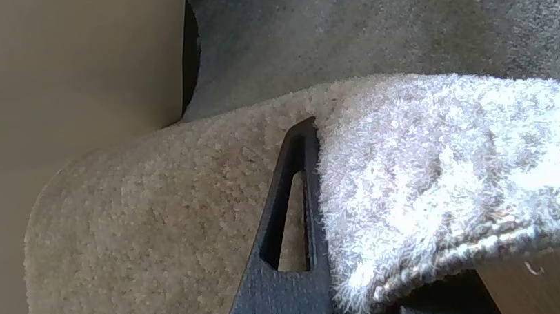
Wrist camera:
How far apart are point column 210, row 71 and point column 47, row 169 in real space, point to point in metres? Number only. 0.246
Give me the difference in range between point column 210, row 71 and point column 335, row 58, the first being farther. I need it in metres. Number only. 0.197
In three-dimensional space, how far apart are point column 445, row 48 and point column 335, row 58 in metres? Number only. 0.109
